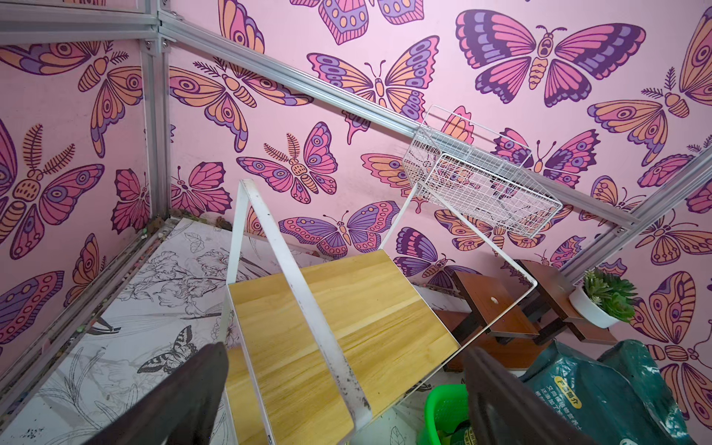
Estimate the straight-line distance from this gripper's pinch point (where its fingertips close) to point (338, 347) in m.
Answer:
0.050

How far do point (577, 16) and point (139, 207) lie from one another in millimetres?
962

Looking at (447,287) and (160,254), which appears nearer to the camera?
(160,254)

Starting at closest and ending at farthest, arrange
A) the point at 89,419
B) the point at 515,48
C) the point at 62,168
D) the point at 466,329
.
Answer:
the point at 89,419 → the point at 62,168 → the point at 515,48 → the point at 466,329

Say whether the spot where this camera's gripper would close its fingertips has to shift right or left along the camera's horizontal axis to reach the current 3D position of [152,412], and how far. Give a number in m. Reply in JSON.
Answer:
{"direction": "left", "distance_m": 0.047}

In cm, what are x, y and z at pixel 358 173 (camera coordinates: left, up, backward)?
(-3.4, 10.3, -60.6)

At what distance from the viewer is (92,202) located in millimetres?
436

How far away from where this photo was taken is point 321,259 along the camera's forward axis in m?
0.705

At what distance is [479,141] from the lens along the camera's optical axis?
1.865 feet

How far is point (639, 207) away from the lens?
0.660 m

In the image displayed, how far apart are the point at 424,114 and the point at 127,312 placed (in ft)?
2.181

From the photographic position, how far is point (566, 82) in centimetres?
50.6

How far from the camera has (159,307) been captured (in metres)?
0.463

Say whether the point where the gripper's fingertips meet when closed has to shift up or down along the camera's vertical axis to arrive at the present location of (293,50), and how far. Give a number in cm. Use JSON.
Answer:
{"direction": "up", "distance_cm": 33.7}

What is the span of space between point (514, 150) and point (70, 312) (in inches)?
37.28

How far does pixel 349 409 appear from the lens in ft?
0.398

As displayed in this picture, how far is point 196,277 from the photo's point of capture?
0.533m

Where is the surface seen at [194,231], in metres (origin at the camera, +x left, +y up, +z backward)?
(0.373, -0.030, -0.619)

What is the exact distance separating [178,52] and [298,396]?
572 mm

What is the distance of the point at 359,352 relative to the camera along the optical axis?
0.316m

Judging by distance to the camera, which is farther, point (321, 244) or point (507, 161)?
point (321, 244)

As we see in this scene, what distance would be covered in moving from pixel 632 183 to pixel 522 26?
0.504 metres

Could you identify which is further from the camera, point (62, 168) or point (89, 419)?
point (62, 168)

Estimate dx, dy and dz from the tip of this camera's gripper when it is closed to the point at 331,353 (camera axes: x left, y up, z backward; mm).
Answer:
(7, -20, -43)

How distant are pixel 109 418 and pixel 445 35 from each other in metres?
0.769

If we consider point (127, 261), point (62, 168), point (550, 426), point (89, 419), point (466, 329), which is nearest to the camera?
point (550, 426)

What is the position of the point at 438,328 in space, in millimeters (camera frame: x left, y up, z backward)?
(-146, -160, -390)
